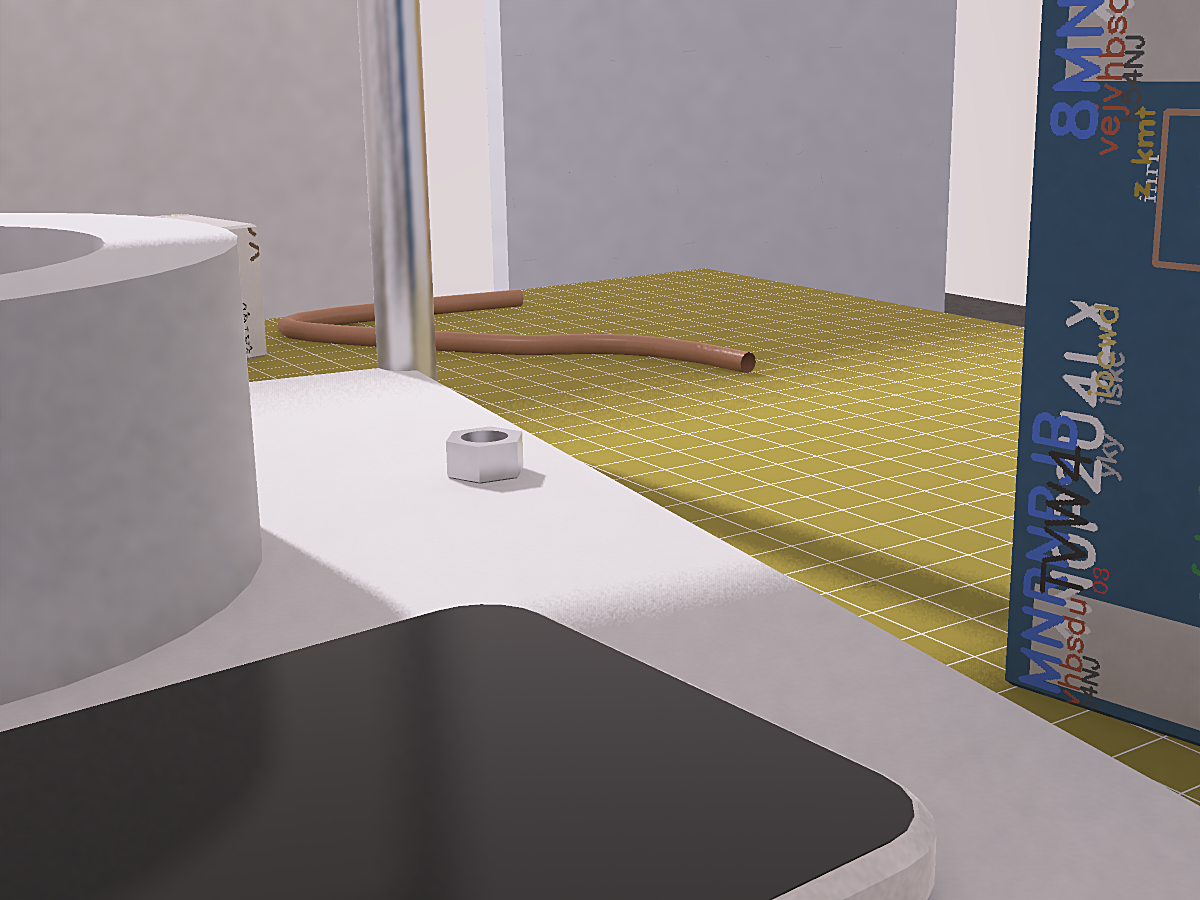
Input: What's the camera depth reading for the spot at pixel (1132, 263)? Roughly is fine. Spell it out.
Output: nineteen centimetres
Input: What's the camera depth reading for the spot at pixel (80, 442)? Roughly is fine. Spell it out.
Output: eighteen centimetres
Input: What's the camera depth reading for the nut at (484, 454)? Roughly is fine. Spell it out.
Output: twenty-seven centimetres
